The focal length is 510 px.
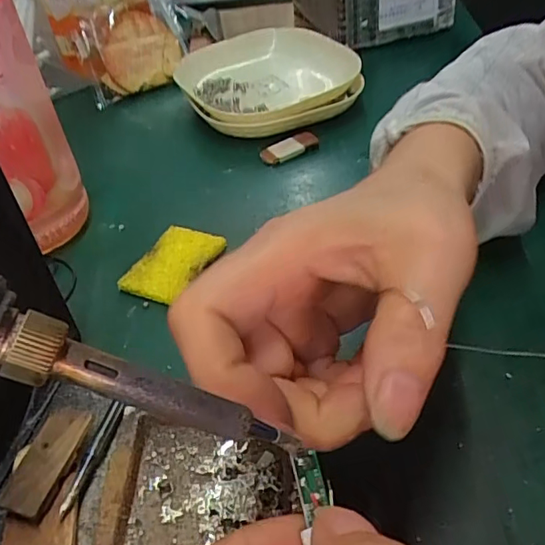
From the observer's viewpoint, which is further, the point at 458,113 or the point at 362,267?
the point at 458,113

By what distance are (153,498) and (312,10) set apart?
21.24 inches

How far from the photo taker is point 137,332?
0.27 m

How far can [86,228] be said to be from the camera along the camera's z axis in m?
0.33

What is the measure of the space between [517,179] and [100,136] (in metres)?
0.32

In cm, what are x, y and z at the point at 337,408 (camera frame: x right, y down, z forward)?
(2.0, 4.1, 15.5)

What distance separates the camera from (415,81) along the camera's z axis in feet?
1.80

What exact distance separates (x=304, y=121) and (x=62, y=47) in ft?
0.88

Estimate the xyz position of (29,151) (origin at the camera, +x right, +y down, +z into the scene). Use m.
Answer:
(-0.131, -0.065, 0.277)

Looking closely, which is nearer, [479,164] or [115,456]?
[115,456]

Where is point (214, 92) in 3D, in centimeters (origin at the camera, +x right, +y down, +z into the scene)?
(-5.0, -15.3, 43.9)

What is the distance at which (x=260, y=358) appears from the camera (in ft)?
0.52

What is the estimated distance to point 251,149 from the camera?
1.274 feet

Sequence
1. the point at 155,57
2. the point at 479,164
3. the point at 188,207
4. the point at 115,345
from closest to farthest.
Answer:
the point at 479,164, the point at 115,345, the point at 188,207, the point at 155,57

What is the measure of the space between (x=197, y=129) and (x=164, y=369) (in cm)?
23.1

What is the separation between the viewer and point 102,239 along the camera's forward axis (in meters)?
0.33

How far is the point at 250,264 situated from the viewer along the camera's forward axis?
0.486ft

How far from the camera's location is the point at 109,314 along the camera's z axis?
278mm

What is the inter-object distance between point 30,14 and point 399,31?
363mm

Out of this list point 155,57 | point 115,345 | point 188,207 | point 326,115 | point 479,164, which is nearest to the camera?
point 479,164

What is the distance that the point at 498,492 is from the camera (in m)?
0.19

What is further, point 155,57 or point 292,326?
point 155,57

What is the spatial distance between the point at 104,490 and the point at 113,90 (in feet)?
1.25
